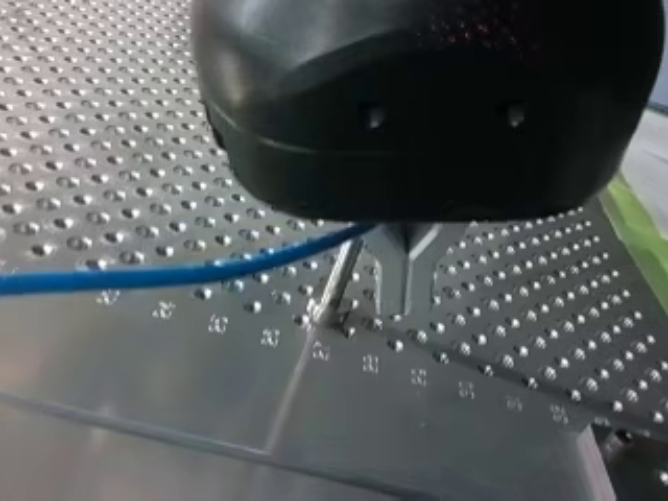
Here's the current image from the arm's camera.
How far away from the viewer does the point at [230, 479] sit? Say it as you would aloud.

Seven inches

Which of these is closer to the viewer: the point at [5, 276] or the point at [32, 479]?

The point at [32, 479]

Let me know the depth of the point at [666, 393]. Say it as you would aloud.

Eleven inches

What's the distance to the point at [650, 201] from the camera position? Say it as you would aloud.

Twenty inches

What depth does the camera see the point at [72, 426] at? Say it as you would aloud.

Seven inches

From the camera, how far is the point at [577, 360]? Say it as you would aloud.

Eleven inches

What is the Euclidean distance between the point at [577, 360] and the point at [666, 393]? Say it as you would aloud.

Two inches

